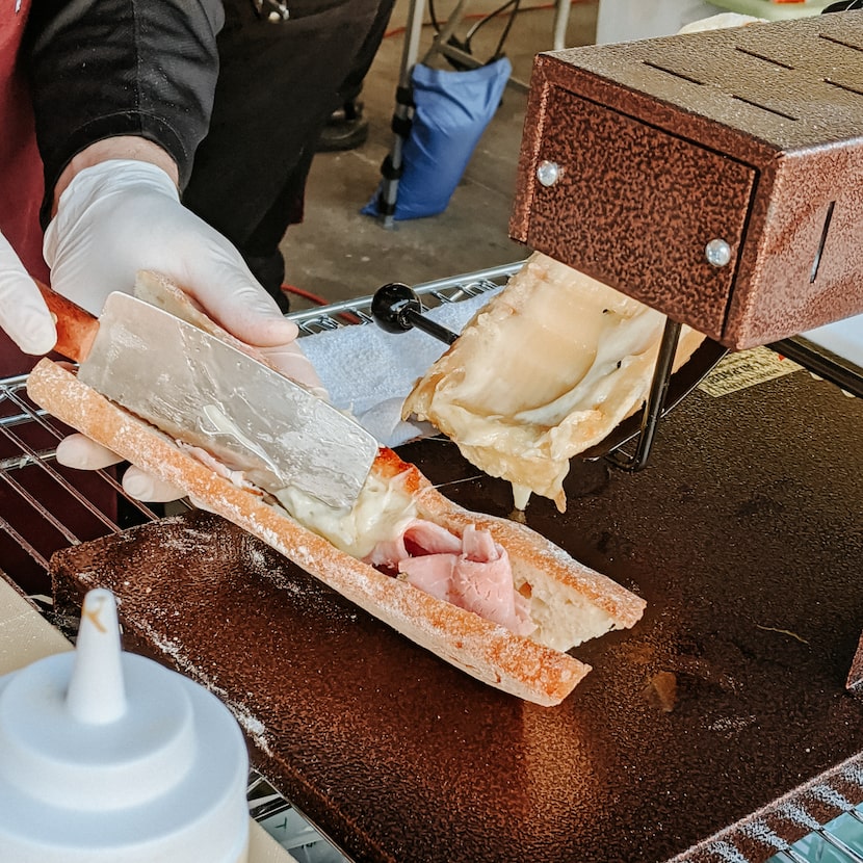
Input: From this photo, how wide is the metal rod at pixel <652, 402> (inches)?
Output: 0.3 in
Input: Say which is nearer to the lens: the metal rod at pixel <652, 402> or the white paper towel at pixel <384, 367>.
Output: the metal rod
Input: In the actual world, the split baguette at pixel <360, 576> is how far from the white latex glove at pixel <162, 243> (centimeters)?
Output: 23.0 cm
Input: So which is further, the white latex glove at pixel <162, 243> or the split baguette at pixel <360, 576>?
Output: the white latex glove
